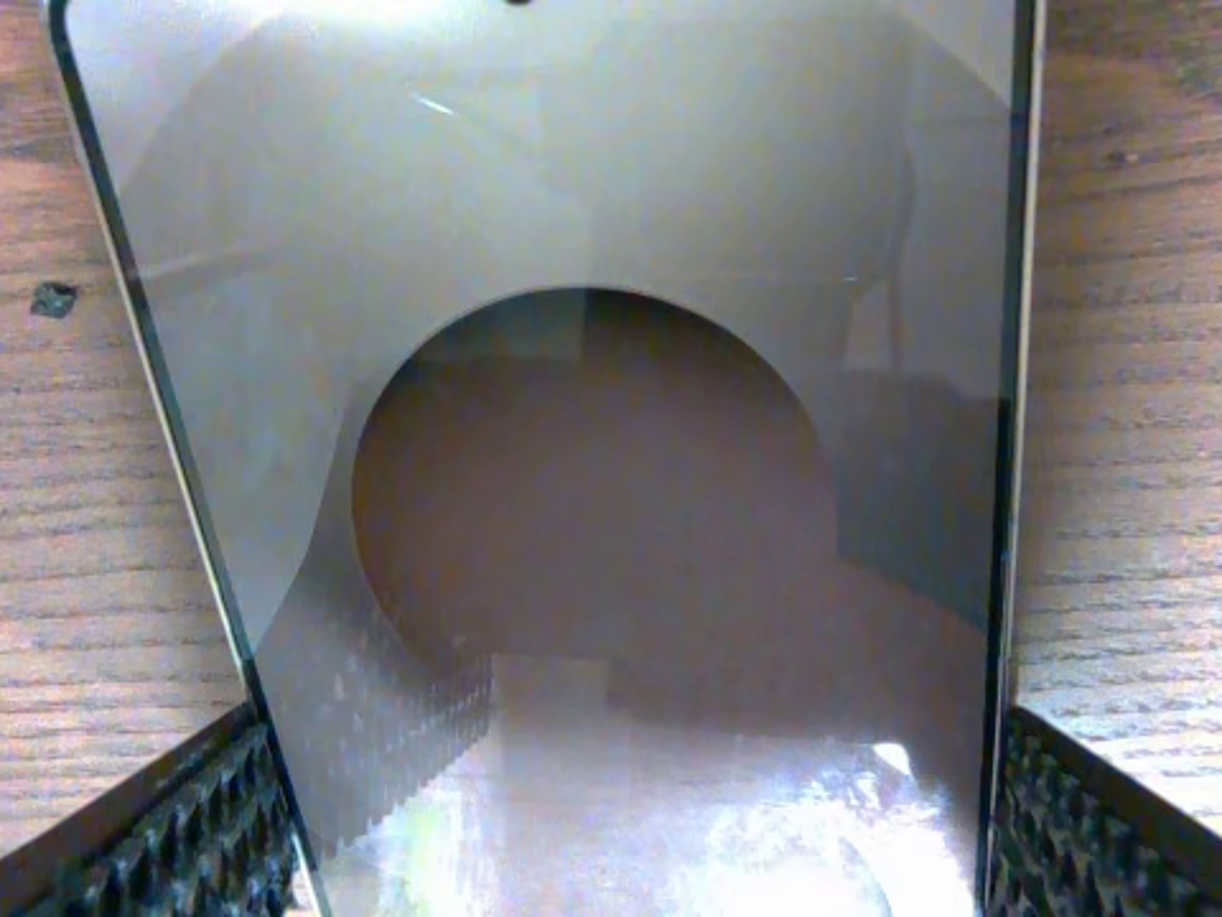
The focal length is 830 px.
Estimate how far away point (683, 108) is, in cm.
7.1
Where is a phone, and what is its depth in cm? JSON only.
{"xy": [574, 255], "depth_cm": 7.5}
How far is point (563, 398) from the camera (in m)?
0.080
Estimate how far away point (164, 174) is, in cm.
7.4
